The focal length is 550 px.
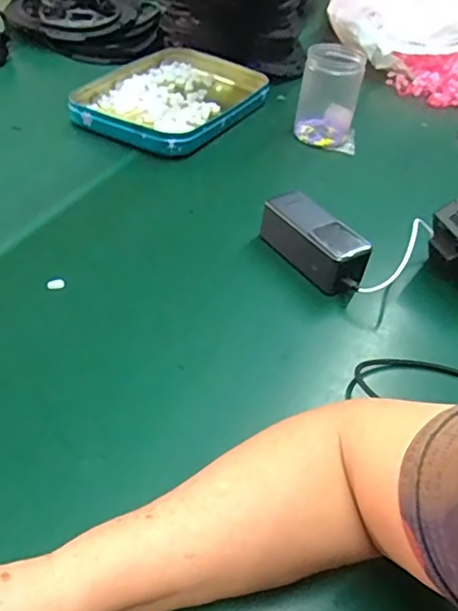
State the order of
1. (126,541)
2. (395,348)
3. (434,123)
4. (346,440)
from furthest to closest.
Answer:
(434,123), (395,348), (346,440), (126,541)

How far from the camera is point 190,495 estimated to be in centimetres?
34.3

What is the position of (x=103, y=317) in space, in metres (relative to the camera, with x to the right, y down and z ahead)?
(-0.130, 0.013, 0.563)

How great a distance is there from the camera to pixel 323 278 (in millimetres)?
614

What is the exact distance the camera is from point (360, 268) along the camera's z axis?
59.7 cm

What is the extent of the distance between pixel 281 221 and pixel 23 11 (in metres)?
0.807

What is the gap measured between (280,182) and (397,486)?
1.820ft

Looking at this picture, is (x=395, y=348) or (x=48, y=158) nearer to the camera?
(x=395, y=348)

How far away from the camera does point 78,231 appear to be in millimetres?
657

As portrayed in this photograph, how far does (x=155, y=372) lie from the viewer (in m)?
0.498

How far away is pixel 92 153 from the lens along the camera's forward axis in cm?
81.5

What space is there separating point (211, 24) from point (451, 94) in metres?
0.493

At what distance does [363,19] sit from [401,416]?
1.099 metres

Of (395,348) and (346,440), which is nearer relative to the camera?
(346,440)

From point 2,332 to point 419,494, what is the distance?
385mm

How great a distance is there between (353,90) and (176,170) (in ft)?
1.022

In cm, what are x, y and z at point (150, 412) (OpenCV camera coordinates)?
(-6.7, 9.3, 46.3)

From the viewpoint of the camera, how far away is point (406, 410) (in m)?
0.373

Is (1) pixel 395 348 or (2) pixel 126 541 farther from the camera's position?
(1) pixel 395 348

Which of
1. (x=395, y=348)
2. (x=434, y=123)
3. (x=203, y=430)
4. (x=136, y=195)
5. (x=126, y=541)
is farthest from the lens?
(x=434, y=123)

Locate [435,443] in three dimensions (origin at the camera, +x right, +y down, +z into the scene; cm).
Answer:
(11.4, 7.7, 30.0)

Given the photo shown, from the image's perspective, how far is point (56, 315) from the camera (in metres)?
0.541

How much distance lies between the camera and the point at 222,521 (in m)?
0.329
